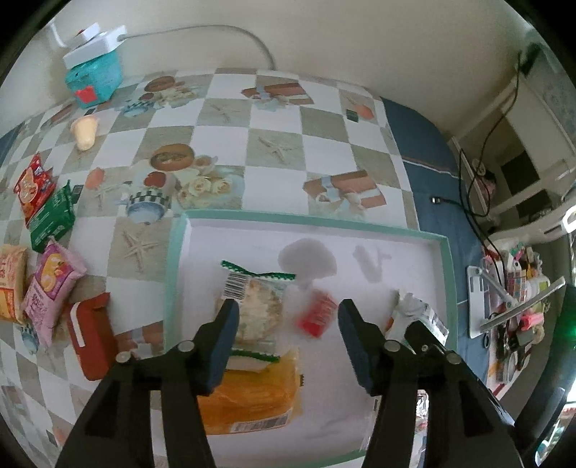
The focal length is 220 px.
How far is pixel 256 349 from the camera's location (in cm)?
16.1

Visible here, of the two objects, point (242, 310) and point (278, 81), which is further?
point (278, 81)

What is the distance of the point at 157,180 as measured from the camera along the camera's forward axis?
0.636ft

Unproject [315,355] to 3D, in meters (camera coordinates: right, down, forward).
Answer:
(0.026, 0.097, 0.180)

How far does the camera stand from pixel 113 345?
0.452 ft

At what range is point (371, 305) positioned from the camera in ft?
0.67

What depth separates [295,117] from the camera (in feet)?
0.84

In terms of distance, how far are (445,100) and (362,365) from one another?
532mm

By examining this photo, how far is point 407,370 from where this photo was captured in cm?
6.1

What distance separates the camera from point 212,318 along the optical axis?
0.17 meters

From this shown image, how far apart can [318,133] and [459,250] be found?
0.892 ft

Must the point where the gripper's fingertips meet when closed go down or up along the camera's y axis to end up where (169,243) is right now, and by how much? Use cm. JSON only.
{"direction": "up", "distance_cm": 3.8}

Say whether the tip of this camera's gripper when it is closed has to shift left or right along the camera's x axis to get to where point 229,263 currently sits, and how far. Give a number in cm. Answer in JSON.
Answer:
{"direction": "left", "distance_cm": 4.7}

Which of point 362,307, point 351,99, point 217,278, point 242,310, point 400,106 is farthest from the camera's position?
point 400,106

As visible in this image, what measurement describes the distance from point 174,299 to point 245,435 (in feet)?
0.46

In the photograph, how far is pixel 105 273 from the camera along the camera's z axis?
0.16m

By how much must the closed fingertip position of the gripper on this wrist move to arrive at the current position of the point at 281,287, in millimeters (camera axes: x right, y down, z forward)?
(-4, -3, 46)

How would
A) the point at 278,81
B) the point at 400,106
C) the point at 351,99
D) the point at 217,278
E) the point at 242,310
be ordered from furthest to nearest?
the point at 400,106 → the point at 351,99 → the point at 278,81 → the point at 217,278 → the point at 242,310

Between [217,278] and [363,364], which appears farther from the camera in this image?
[217,278]

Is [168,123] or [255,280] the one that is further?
[168,123]

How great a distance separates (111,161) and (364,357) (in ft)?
0.99

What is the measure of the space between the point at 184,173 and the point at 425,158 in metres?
0.37

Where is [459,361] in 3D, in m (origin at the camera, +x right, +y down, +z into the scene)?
(0.068, 0.045, 0.059)

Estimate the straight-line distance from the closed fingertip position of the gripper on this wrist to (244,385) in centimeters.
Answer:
6.2

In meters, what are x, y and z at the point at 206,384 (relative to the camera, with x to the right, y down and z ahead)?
(-0.028, 0.048, 0.063)

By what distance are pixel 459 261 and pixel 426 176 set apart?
0.14 meters

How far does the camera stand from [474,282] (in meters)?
0.25
